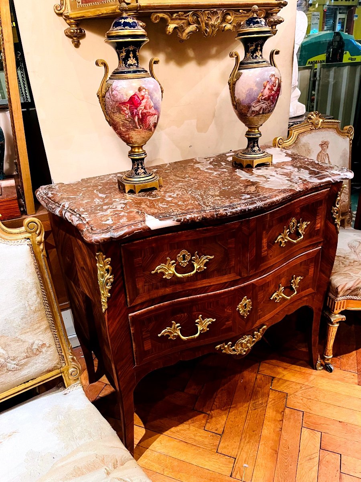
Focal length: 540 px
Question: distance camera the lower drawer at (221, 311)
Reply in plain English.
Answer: I'd say 200 centimetres.

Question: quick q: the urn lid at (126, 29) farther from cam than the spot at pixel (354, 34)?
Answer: No.

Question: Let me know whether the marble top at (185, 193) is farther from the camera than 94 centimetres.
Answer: Yes.

